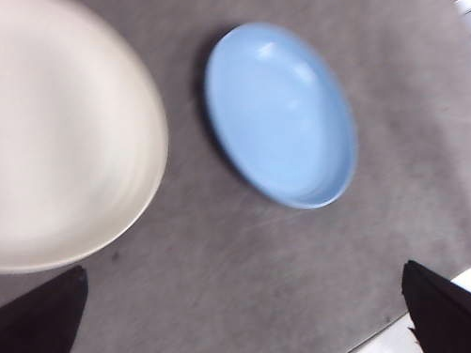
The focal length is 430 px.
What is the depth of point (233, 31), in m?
0.417
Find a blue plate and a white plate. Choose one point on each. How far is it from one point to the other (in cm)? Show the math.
Blue plate: at (278, 109), depth ≈ 45.6 cm
White plate: at (54, 123), depth ≈ 31.2 cm
Gap in the image plane ≈ 17.7 cm
Depth gap = 45.6 - 31.2 = 14.4 cm
Distance = sqrt(gap in the image plane^2 + depth gap^2) = sqrt(17.7^2 + 14.4^2) = 22.8 cm
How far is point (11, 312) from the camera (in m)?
0.094
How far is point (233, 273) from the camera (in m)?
0.369
